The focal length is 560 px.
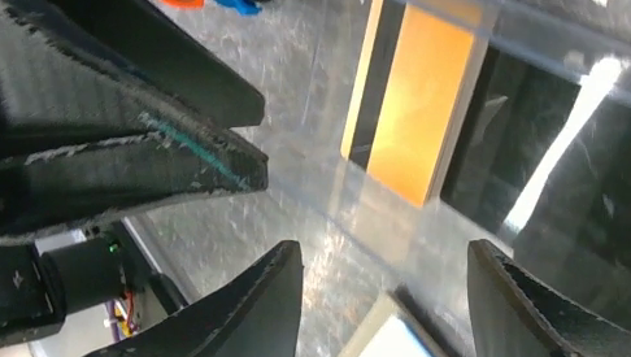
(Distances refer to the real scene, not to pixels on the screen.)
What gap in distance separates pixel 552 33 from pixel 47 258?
0.470 m

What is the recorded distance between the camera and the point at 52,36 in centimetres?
14.5

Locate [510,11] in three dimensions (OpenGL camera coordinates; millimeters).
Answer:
(76, 65, -210)

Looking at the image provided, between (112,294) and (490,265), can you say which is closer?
(490,265)

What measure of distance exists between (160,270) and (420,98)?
36.6cm

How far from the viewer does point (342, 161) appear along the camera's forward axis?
0.999ft

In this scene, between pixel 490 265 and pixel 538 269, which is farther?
pixel 538 269

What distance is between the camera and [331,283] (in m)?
0.333

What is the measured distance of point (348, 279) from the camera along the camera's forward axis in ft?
1.054

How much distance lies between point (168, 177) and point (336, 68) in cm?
14.3

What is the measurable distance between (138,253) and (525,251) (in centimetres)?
40.5

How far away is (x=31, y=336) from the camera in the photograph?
19.54 inches

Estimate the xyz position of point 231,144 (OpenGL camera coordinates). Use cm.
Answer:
(-2.4, 1.0, -17.3)

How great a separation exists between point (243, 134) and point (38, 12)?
22.7 centimetres

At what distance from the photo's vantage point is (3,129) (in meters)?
0.158

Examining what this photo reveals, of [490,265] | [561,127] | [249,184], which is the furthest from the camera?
[561,127]

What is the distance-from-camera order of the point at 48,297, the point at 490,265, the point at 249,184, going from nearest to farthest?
1. the point at 490,265
2. the point at 249,184
3. the point at 48,297

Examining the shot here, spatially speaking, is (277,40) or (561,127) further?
(277,40)

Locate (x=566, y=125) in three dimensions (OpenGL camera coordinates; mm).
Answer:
(95, 20, -201)

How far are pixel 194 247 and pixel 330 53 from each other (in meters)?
0.232

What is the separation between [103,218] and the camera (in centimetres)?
17.2

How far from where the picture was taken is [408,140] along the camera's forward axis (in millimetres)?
237

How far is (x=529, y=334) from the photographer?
0.080m
